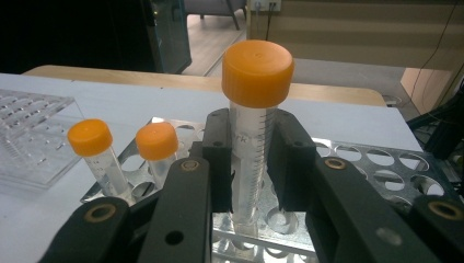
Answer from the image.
Query: Camera distance of the orange screw cap seen at (157,141)? Round it.
Result: approximately 12 centimeters
Query: How wide is the orange screw cap seen at (157,141) from the gripper's point of view? Round it.
Result: approximately 2 centimeters
Query: distance the orange-capped tube seen at (89,134) and the orange screw cap seen at (157,141)
Round it.
Result: approximately 4 centimeters
